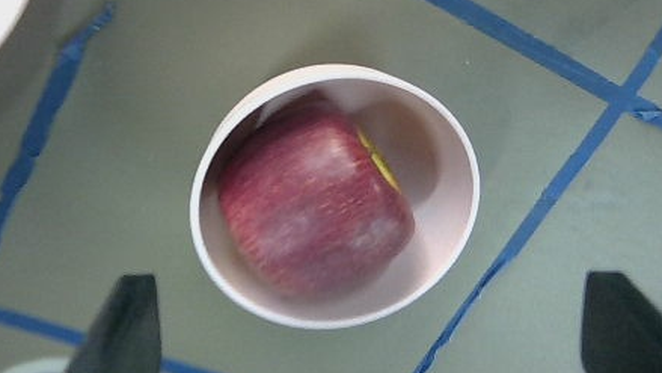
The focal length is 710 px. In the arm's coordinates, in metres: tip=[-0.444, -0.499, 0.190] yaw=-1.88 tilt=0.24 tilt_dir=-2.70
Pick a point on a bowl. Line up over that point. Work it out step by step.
Bowl: pixel (422, 144)
Where the gripper would land: (287, 70)
Error right in the picture ≈ 0.058 m
Error up in the picture ≈ -0.035 m
Picture right, in the arm's axes = (cos(yaw), sin(yaw)) = (cos(-1.88), sin(-1.88)) = (-0.304, -0.953)
Picture up, in the arm's axes = (-sin(yaw), cos(yaw)) = (0.953, -0.304)
Move = error right · picture right + error up · picture up = 0.058 · (-0.304, -0.953) + (-0.035) · (0.953, -0.304) = (-0.051, -0.045) m
Target = tip + move = (-0.444, -0.499) + (-0.051, -0.045) = (-0.495, -0.544) m
Distance to move = √((-0.051)² + (-0.045)²) = 0.068 m
Lined up before the move (within 0.02 m)? 0.068 ≥ 0.02, so no
